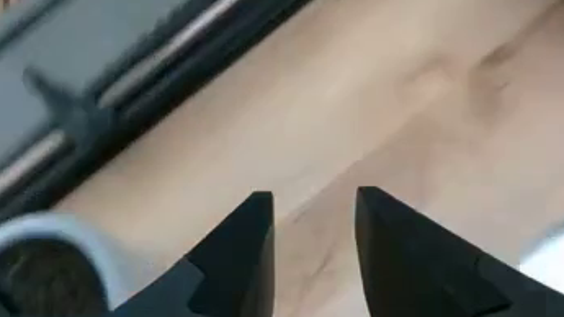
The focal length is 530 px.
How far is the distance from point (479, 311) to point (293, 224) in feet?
0.639

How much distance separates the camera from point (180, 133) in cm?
29.4

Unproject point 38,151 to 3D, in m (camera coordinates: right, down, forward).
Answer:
(-0.138, -0.004, 0.294)

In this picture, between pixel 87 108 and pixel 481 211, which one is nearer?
pixel 481 211

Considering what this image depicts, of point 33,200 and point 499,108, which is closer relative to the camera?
point 499,108

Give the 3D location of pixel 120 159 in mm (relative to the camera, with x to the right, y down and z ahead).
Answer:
(-93, 0, 300)

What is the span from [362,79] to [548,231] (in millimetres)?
110

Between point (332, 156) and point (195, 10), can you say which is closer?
point (332, 156)

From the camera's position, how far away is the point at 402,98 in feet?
0.855

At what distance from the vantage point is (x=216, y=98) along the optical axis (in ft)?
0.967

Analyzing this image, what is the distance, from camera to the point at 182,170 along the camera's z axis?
0.284m

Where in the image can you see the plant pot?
[54, 249]

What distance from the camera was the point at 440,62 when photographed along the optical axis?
0.261m

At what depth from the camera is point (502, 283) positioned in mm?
68

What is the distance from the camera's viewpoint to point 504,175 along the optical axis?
23.3 centimetres

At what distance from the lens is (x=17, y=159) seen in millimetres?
302

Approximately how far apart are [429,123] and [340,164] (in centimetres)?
4.6

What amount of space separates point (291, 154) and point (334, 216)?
0.039 meters
